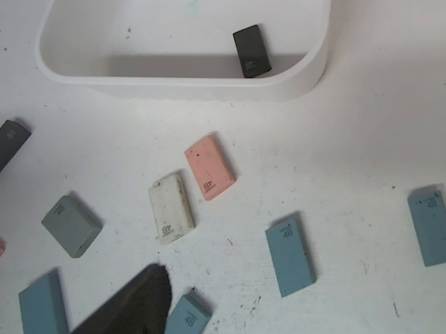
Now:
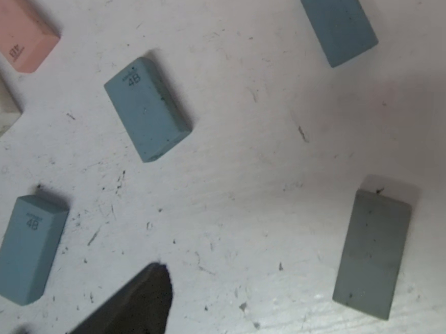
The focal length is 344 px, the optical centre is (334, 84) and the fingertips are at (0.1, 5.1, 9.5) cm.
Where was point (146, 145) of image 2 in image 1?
[287, 285]
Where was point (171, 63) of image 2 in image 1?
[310, 225]
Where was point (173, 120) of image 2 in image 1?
[309, 271]
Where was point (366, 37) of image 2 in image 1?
out of view
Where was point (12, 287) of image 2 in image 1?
out of view
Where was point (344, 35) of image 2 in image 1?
[438, 248]
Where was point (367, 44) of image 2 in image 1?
out of view
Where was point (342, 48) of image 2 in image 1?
[435, 255]
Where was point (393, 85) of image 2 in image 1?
out of view
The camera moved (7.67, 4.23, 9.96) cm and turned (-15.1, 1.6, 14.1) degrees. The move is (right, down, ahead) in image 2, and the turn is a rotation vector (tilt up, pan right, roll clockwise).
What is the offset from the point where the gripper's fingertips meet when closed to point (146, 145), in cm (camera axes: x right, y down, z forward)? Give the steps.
Match in image 1: (287, 285)
Lens distortion: small
Corrected for the turn = (287, 285) rotated by (15.1, -1.6, -14.1) degrees = (318, 184)
Shift in x = 318 − 146 = 172 px
Pixels from centre = 318 − 334 = -16 px
Depth = (focal length × move right − pixels from centre × move ahead) ÷ shift = (344 × 7.67 − (-16) × 9.96) ÷ 172 = (2638.48 − (-159.36)) ÷ 172 = 2797.84 ÷ 172 = 16.3 cm
Right of the camera ≈ -9.0 cm
Down from the camera ≈ 2.7 cm
From the fingertips = (right, down, depth) − fingertips = (-9.0, 2.7, 16.3) − (0.1, 5.1, 9.5) = (-9.1, -2.4, 6.8) cm
If I closed now, would that point be between the fingertips? no
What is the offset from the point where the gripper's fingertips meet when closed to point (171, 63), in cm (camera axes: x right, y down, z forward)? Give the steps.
Match in image 1: (310, 225)
Lens distortion: small
Corrected for the turn = (310, 225) rotated by (15.1, -1.6, -14.1) degrees = (324, 131)
Shift in x = 324 − 171 = 153 px
Pixels from centre = 324 − 334 = -10 px
Depth = (focal length × move right − pixels from centre × move ahead) ÷ shift = (344 × 7.67 − (-10) × 9.96) ÷ 153 = (2638.48 − (-99.6)) ÷ 153 = 2738.08 ÷ 153 = 17.9 cm
Right of the camera = (x − centre x) × depth ÷ focal length = (171 − 334) × 17.9 ÷ 344 = -8.5 cm
Down from the camera = (y − centre y) × depth ÷ focal length = (63 − 84) × 17.9 ÷ 344 = -1.1 cm
From the fingertips = (right, down, depth) − fingertips = (-8.5, -1.1, 17.9) − (0.1, 5.1, 9.5) = (-8.6, -6.2, 8.4) cm
If I closed now, would that point be between the fingertips? no
